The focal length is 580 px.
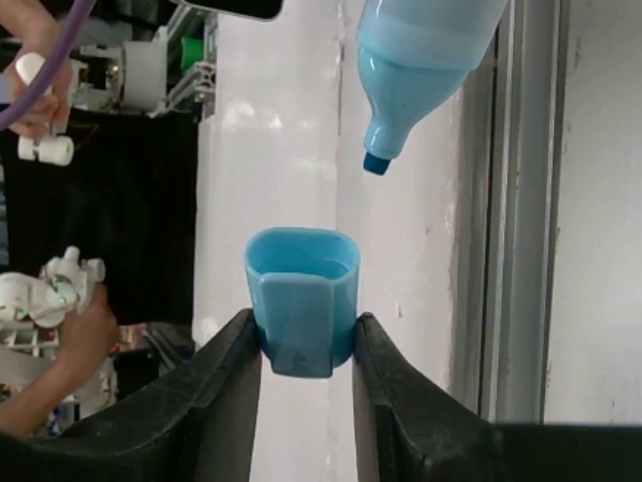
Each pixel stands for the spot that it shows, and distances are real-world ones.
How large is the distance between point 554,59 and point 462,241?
0.097 metres

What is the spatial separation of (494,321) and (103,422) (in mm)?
235

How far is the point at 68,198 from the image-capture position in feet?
2.964

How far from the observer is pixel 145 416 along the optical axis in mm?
81

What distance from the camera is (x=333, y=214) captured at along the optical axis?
0.434 m

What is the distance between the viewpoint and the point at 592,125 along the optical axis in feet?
0.752

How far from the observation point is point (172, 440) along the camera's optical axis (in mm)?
71

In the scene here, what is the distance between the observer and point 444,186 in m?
0.306

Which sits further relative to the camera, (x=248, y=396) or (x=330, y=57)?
(x=330, y=57)

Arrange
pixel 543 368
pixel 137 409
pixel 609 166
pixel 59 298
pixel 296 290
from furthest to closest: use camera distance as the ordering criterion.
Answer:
1. pixel 59 298
2. pixel 543 368
3. pixel 609 166
4. pixel 296 290
5. pixel 137 409

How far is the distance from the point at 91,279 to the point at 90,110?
270mm

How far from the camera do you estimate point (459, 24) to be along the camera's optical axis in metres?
0.087

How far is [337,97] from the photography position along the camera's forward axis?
43.4 centimetres

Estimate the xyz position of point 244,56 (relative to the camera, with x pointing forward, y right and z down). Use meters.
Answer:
(0.652, -0.087, -0.208)

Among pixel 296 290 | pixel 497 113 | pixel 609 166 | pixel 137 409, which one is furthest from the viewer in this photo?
pixel 497 113

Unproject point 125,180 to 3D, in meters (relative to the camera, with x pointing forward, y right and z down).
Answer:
(0.928, -0.314, -0.096)

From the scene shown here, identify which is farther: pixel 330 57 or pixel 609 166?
pixel 330 57

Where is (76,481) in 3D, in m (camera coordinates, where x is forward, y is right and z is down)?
(0.045, -0.019, 0.019)

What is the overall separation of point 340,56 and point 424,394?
378 millimetres

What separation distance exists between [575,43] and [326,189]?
236mm

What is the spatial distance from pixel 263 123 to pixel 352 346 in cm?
47.7

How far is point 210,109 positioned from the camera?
0.783 meters

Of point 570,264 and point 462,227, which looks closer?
point 570,264
